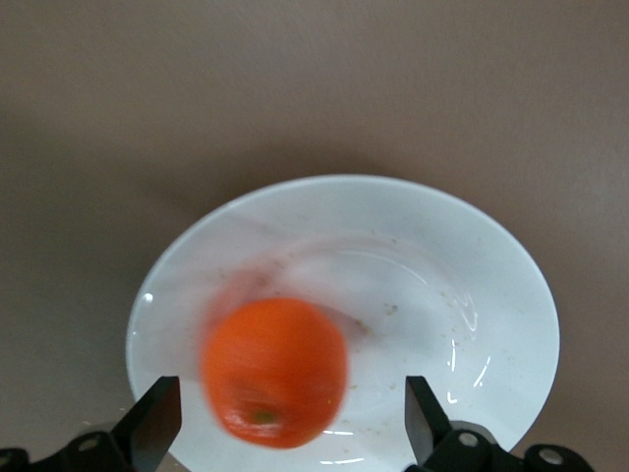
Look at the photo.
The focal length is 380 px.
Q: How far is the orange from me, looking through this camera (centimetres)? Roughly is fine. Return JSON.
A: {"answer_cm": 19}
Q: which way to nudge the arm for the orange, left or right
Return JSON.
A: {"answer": "left"}
